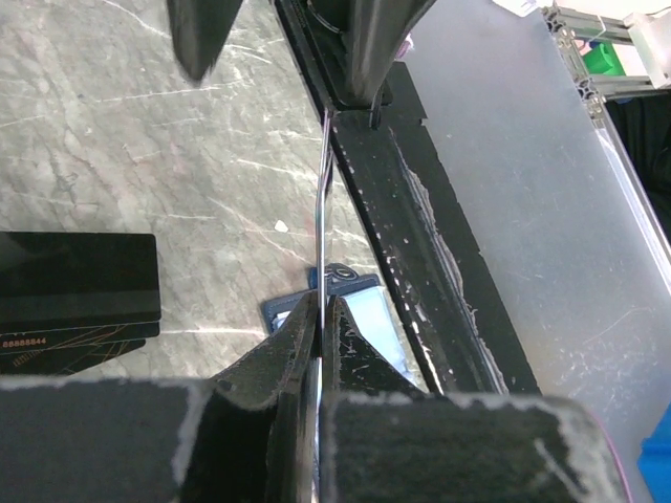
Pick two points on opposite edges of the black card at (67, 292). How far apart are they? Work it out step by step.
True span ≈ 5.2 cm
Endpoints: (67, 233), (67, 328)
Span in the image = 328 - 233 = 95 px
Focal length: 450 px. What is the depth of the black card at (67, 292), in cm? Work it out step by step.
Depth = focal length × true span / span in the image = 450 × 5.2 / 95 = 24.6 cm
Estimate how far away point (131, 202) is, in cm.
28.2
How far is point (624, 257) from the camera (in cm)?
61.8
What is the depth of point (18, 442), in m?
0.03
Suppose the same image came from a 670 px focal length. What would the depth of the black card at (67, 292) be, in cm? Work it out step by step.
Depth = focal length × true span / span in the image = 670 × 5.2 / 95 = 36.7 cm
